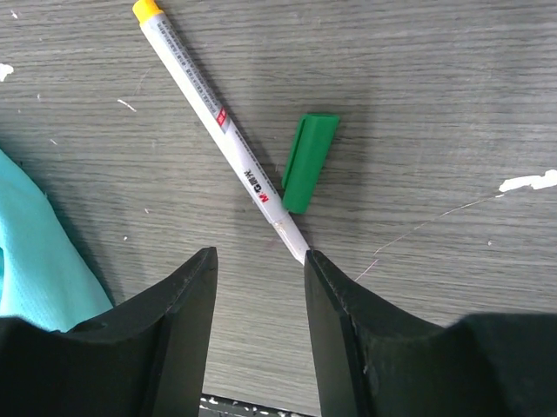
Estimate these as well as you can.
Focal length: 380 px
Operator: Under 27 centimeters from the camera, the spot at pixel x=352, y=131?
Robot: Yep.
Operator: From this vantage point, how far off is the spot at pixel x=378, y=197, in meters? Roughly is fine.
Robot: 0.16 meters.
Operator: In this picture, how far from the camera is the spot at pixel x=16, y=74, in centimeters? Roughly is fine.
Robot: 17 centimeters.
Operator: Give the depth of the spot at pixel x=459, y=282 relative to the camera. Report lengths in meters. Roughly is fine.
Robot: 0.16 meters.
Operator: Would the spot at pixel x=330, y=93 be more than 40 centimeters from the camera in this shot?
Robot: Nope.
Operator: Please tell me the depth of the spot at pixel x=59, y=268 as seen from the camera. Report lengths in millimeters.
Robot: 176 millimeters.
